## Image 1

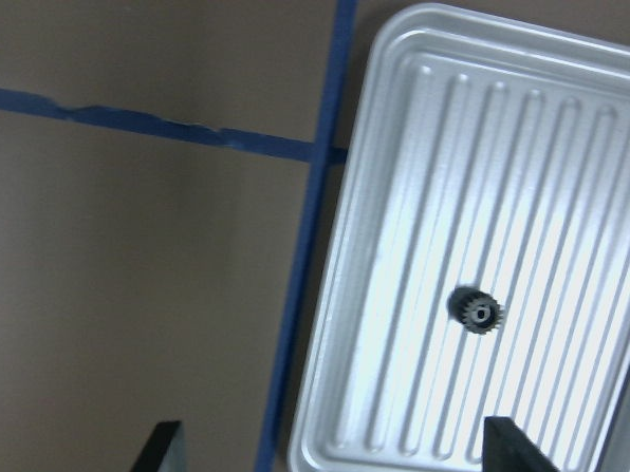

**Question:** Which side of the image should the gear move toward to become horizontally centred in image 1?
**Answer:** left

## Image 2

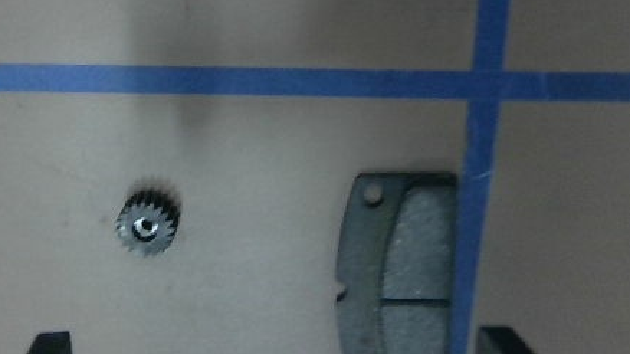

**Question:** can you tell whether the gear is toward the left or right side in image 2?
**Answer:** left

